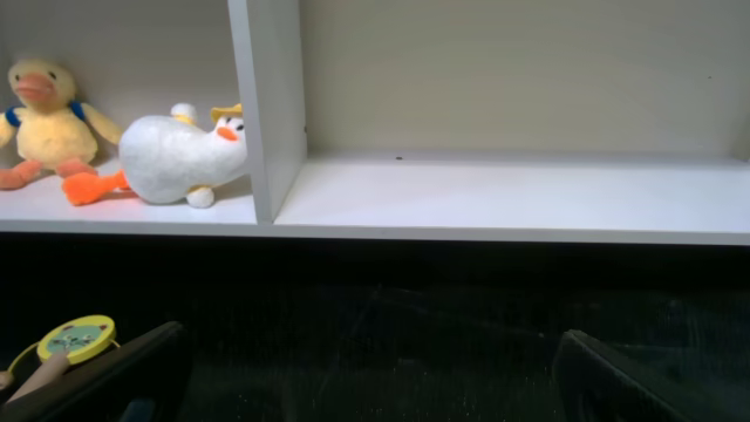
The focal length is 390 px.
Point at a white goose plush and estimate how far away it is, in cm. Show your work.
Location: (176, 158)
Edges: (154, 203), (156, 117)
Size in pixels = √((156 − 154)² + (203 − 117)²) = 86 px
True size ≈ 7.4 cm
Distance from the camera = focal length × true size ÷ size in pixels = 390 × 7.4 ÷ 86 = 33.6 cm
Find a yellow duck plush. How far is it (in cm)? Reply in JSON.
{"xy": [48, 123], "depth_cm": 37.6}
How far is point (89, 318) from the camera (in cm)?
32.0
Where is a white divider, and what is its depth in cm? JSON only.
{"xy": [270, 106], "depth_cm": 30.9}
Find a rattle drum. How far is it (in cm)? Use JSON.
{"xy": [73, 344], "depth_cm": 29.3}
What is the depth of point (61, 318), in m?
0.348
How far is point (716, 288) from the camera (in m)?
0.385
